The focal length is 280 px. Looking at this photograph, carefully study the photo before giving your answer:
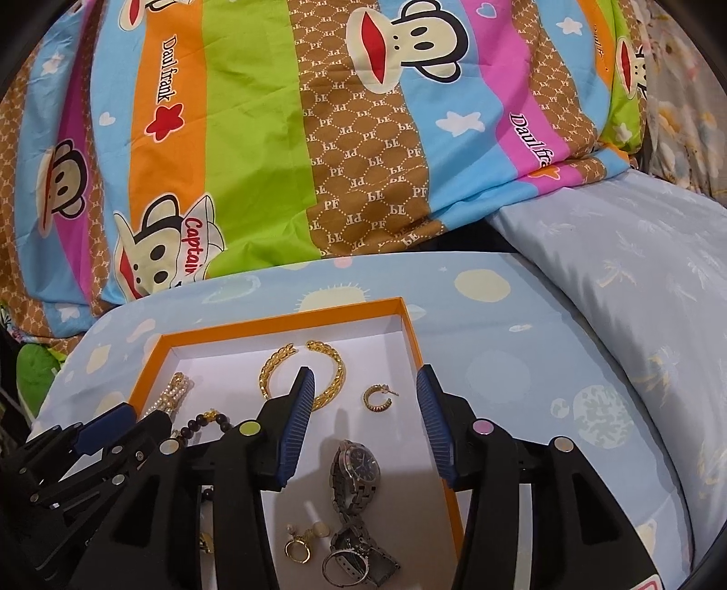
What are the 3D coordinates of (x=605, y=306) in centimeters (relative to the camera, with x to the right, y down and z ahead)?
(17.6, 0.1, 15.0)

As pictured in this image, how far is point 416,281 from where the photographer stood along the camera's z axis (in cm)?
25.8

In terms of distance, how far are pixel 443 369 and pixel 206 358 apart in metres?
0.189

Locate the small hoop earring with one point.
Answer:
(377, 398)

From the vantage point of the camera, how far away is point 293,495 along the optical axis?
4.86 inches

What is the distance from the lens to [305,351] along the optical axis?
0.204 m

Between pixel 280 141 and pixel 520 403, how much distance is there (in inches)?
14.59

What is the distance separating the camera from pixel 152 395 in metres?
0.167

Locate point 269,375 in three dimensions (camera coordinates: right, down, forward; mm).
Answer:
(-69, 50, 190)

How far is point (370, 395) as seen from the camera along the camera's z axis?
0.555 ft

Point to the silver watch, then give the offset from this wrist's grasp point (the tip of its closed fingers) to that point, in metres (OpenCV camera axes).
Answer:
[356,472], offset (-0.005, 0.043, -0.012)

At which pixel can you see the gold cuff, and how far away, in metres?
[272,368], 0.194 metres

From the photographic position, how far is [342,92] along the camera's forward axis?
304 millimetres

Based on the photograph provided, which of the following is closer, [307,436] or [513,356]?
[307,436]

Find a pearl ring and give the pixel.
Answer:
(297, 549)

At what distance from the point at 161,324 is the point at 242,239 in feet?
0.490

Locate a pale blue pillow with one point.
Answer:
(636,295)

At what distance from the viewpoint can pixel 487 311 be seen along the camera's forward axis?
0.702ft

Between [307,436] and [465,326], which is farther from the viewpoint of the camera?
[465,326]

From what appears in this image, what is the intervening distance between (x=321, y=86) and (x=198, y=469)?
411 millimetres

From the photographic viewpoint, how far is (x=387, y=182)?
0.952 feet
